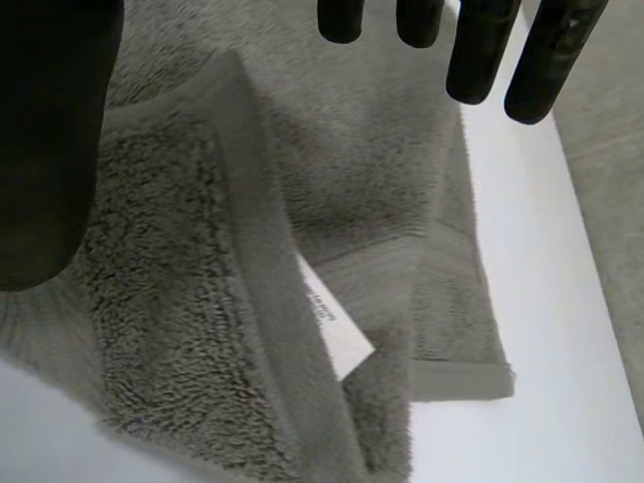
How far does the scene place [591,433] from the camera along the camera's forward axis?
0.442 metres

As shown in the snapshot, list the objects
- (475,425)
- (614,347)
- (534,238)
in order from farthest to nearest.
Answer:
(614,347), (534,238), (475,425)

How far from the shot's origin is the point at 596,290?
0.577 meters

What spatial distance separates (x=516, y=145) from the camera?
498mm

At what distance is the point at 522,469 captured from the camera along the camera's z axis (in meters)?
0.330

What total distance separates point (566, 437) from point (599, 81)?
0.435 meters

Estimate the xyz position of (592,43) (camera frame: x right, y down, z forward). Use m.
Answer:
(0.331, -0.243, 0.633)

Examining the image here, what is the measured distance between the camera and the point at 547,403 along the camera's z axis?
1.272 feet

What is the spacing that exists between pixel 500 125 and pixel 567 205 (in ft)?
0.526

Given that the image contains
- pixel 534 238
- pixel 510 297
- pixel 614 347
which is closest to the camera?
pixel 510 297

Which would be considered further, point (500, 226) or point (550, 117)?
point (550, 117)

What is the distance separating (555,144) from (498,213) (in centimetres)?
26.7

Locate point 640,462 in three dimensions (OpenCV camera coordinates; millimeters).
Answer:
(317, 220, 525)

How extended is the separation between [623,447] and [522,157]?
0.952 ft

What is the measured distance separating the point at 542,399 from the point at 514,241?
123mm

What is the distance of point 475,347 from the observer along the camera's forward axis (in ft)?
1.043

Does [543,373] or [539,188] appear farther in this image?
[539,188]

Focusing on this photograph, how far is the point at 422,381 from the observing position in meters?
0.274

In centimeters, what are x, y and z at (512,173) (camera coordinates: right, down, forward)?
(17.1, -6.1, 46.8)

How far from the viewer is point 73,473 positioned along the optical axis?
0.143m

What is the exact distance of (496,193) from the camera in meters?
0.423

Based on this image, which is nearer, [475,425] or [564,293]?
[475,425]

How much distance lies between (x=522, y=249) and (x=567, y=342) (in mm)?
97
